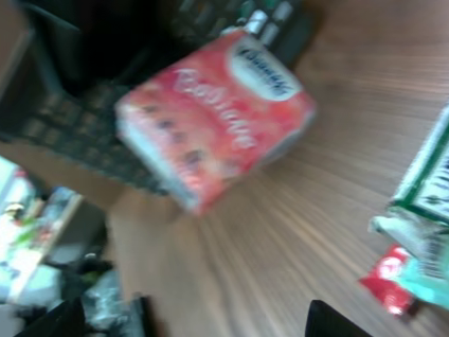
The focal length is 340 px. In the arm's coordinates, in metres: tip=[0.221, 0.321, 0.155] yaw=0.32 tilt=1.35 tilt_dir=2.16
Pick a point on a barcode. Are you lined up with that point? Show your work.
Barcode: pixel (429, 263)
Where the gripper would land, going straight down: below the picture
Gap right in the picture ~ 0.033 m
Gap up in the picture ~ 0.056 m
Picture right, in the arm's axes = (cos(yaw), sin(yaw)) = (cos(0.32), sin(0.32)) = (0.949, 0.315)
Picture up, in the arm's axes = (-sin(yaw), cos(yaw)) = (-0.315, 0.949)
Move = gap right * picture right + gap up * picture up = 0.033 * (0.949, 0.315) + 0.056 * (-0.315, 0.949) = (0.014, 0.064) m
Goal = tip + move = (0.221, 0.321) + (0.014, 0.064) = (0.235, 0.385) m
Length of the move = sqrt(0.014**2 + 0.064**2) = 0.066 m
Lined up (within 0.02 m)? 0.066 >= 0.02, so no
